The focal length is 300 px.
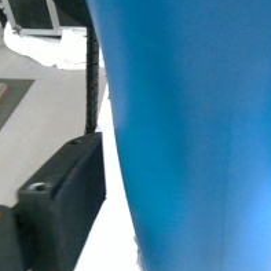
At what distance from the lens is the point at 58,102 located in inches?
64.58

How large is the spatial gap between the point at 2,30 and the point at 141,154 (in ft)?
8.801

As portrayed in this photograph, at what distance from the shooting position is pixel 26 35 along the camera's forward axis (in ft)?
7.171

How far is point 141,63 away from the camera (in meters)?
0.063

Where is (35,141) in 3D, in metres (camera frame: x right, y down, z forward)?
(-0.442, 0.025, 1.420)

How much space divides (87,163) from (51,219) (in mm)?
22

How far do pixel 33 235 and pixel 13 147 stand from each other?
1422 mm

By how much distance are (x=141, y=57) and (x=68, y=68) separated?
1.941 metres

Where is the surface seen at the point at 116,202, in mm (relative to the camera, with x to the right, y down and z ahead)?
(-15, 56, 253)

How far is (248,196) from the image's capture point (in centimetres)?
6.8

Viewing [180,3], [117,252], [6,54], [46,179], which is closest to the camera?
[180,3]

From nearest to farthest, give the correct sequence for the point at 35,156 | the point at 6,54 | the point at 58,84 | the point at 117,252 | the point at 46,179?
the point at 46,179 → the point at 117,252 → the point at 35,156 → the point at 58,84 → the point at 6,54

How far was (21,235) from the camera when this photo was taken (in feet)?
0.223

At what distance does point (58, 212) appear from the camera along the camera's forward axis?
7.0cm

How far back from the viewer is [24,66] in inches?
77.24

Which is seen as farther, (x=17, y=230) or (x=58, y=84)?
(x=58, y=84)

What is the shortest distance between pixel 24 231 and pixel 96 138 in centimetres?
4.0

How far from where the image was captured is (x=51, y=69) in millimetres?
1920

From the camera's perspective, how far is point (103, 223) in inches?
9.42

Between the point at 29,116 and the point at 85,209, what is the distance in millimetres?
1568

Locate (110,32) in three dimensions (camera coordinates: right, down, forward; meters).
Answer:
(-0.005, -0.022, 0.065)

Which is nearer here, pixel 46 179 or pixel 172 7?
pixel 172 7

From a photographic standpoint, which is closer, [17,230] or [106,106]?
[17,230]
